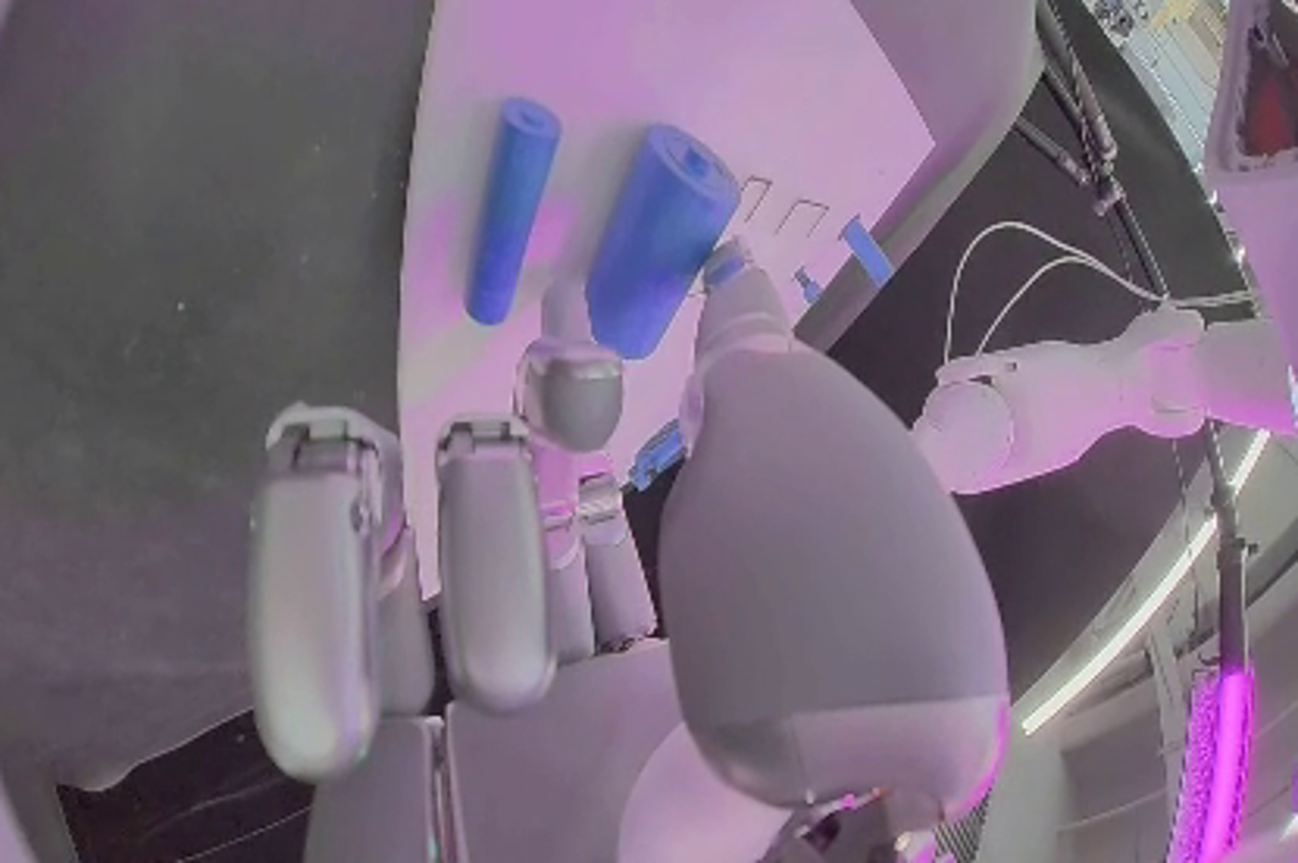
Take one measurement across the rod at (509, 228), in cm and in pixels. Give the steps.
Actual size ≈ 4.8 cm
Endpoints: (492, 322), (533, 104)
Size in pixels = √((533 - 492)² + (322 - 104)²) = 222 px
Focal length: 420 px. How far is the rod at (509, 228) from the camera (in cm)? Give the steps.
Distance = focal length × actual size / size in pixels = 420 × 4.8 / 222 = 9.1 cm
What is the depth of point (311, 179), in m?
0.07
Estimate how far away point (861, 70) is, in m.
0.16
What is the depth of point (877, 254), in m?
0.27
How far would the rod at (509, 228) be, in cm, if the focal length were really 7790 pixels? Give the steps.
Distance = focal length × actual size / size in pixels = 7790 × 4.8 / 222 = 168.4 cm
